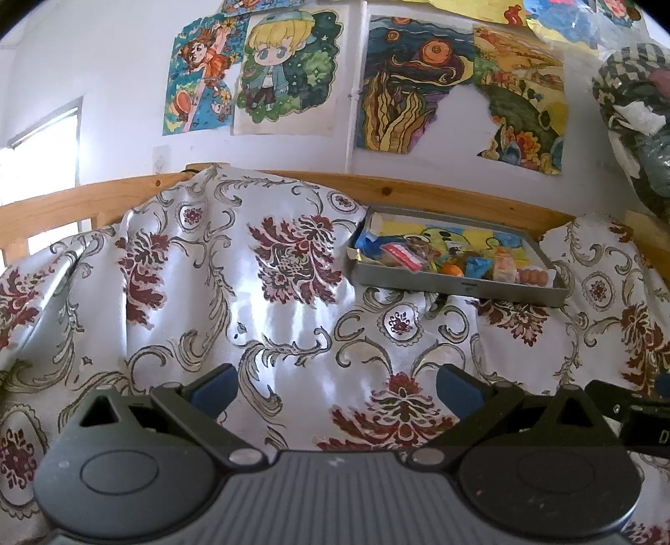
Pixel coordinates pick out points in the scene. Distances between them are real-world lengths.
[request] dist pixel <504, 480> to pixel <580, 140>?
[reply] The distance is about 881 millimeters.
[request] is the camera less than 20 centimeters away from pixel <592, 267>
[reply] No.
